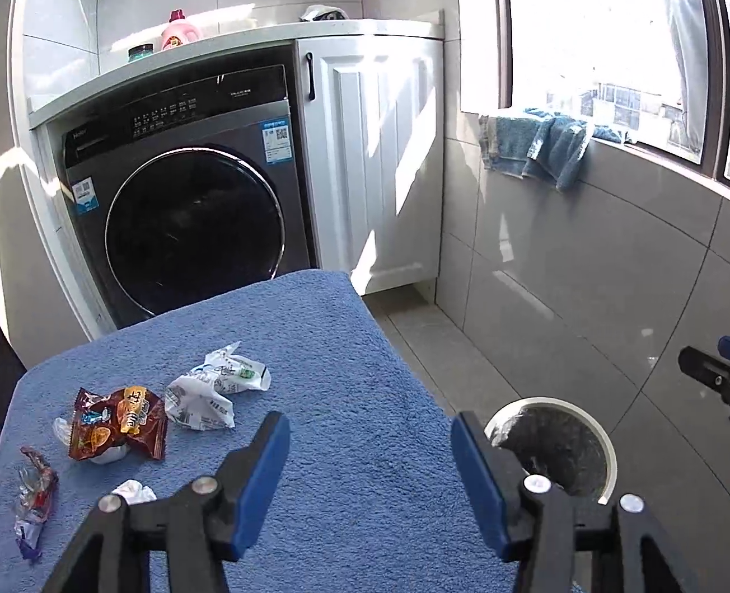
which is deeper the spot at pixel x=539, y=368 or the spot at pixel x=408, y=234 spot at pixel x=408, y=234
which is deeper the spot at pixel x=515, y=386 or the spot at pixel x=356, y=245 spot at pixel x=356, y=245
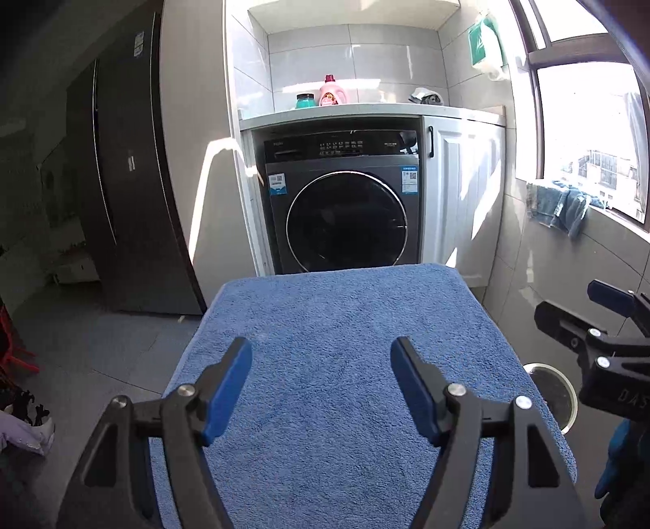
which is deeper the spot at pixel x=486, y=350 or the spot at pixel x=253, y=285 spot at pixel x=253, y=285
which is deeper the spot at pixel x=309, y=431 or the spot at pixel x=141, y=143 spot at pixel x=141, y=143
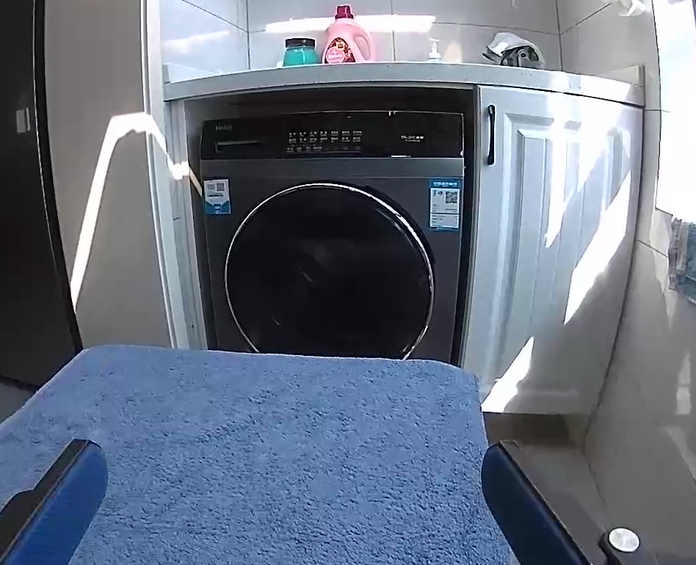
which is deeper the spot at pixel x=179, y=232 or the spot at pixel x=55, y=532 spot at pixel x=179, y=232
which is deeper the spot at pixel x=426, y=84 or the spot at pixel x=589, y=384 spot at pixel x=589, y=384
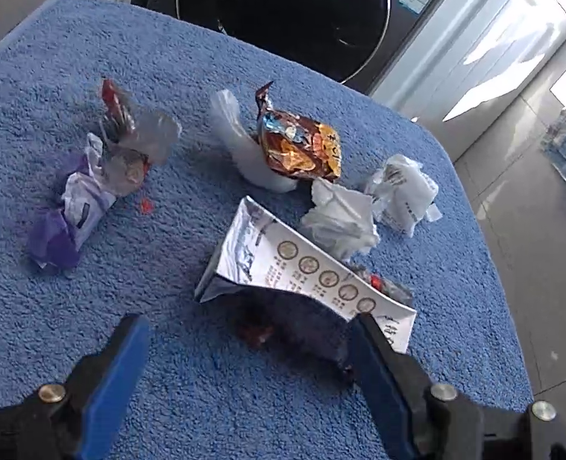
which is deeper the spot at pixel x=38, y=216 or the spot at pixel x=143, y=337 spot at pixel x=38, y=216
which is deeper the spot at pixel x=194, y=354 or the spot at pixel x=392, y=96 spot at pixel x=392, y=96
